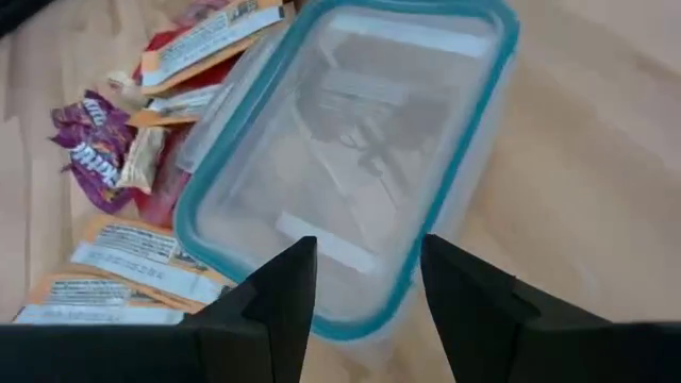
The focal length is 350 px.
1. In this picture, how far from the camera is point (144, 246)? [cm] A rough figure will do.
25 centimeters or so.
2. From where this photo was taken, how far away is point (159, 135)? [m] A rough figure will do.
Looks like 0.27 meters.
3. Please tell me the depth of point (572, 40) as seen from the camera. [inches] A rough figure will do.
Depth: 8 inches.
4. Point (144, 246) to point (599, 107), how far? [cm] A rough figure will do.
Roughly 30 centimeters in a straight line.
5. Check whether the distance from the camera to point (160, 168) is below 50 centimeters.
yes
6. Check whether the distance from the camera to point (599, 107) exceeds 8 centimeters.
yes
